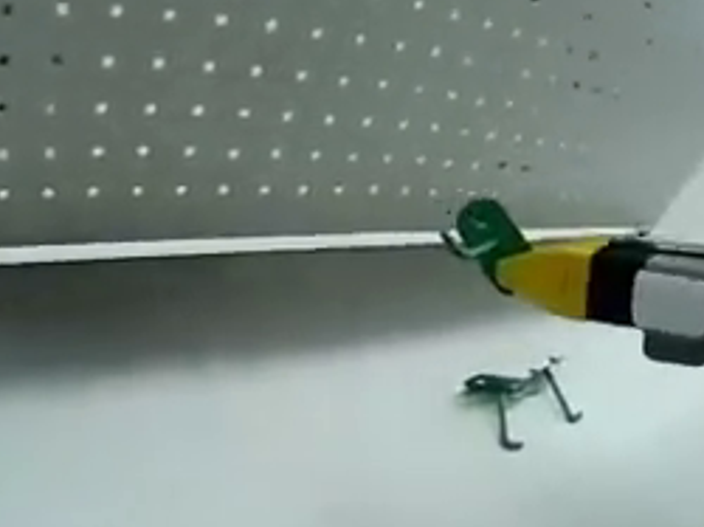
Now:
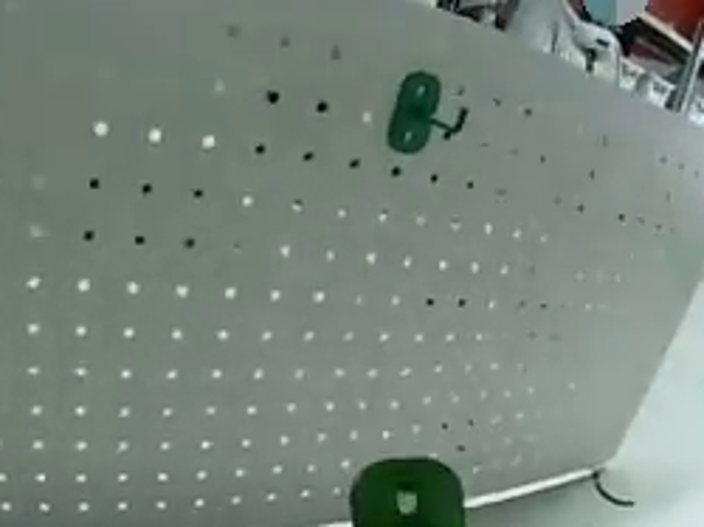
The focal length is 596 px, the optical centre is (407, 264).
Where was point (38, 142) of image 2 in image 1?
out of view
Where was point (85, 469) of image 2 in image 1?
[197, 139]
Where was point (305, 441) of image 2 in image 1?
[422, 130]
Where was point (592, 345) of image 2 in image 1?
[673, 97]
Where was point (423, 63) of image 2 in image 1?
out of view
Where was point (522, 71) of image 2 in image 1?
out of view
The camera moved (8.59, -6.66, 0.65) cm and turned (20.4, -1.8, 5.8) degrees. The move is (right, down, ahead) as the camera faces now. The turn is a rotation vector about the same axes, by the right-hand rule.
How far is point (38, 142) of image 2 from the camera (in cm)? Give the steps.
Same point in image 1: out of view, so can't triangulate
Depth by eye ≈ 22.1 cm
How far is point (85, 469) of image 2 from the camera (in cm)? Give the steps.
Same point in image 1: (197, 139)
Lens distortion: too large to triangulate
Depth by eye ≈ 30.0 cm
